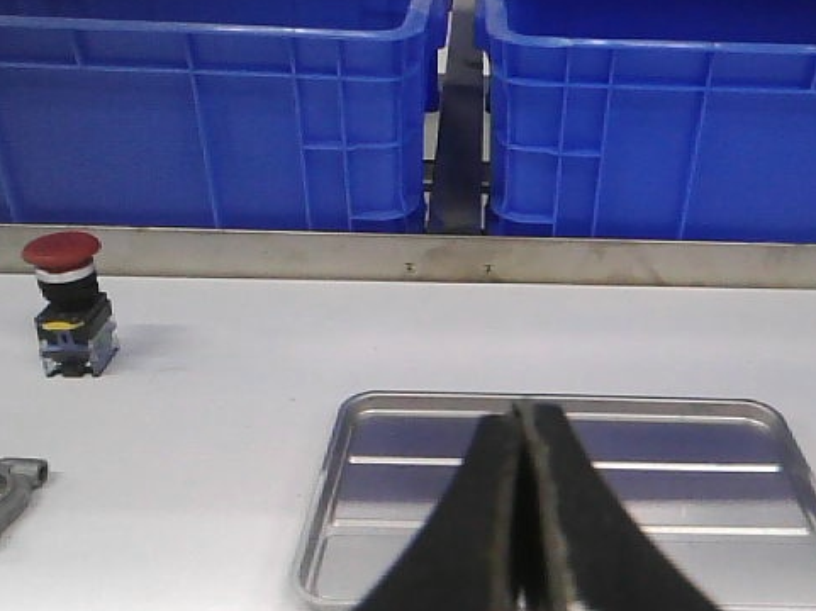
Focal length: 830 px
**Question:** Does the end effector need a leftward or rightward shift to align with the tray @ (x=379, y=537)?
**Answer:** left

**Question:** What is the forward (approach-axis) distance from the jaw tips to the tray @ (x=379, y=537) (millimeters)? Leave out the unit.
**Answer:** 202

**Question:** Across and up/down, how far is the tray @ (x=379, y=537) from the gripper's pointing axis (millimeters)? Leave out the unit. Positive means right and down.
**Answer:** [-61, 179]

